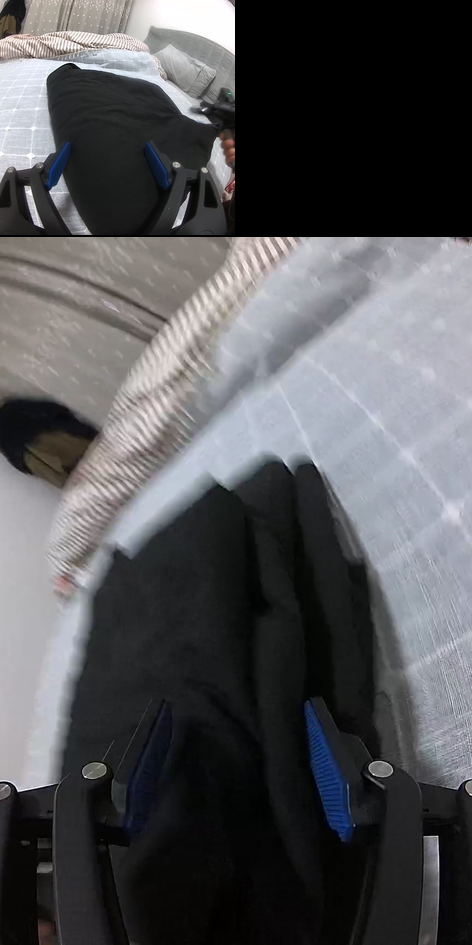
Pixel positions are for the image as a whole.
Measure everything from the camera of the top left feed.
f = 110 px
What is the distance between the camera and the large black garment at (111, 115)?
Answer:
~6.4 in
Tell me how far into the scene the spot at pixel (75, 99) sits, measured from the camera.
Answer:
~6.9 in
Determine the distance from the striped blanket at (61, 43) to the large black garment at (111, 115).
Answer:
~26.7 in
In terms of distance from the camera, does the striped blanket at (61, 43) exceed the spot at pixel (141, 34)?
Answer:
no
